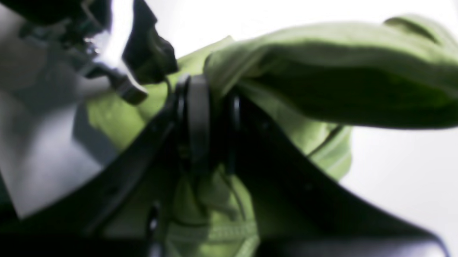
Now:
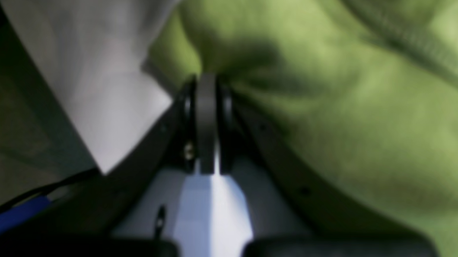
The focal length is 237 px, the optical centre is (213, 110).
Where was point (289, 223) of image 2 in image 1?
on the gripper
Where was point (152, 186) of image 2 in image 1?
on the gripper
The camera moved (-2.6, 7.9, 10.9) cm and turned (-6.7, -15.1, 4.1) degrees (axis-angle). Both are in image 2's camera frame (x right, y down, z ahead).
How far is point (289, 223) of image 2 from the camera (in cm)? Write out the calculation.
Match in image 1: it moves with the camera, so can't triangulate
Depth by eye ≈ 5.5 cm
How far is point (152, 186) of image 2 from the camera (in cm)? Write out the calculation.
Match in image 1: it moves with the camera, so can't triangulate
Depth by eye ≈ 6.1 cm
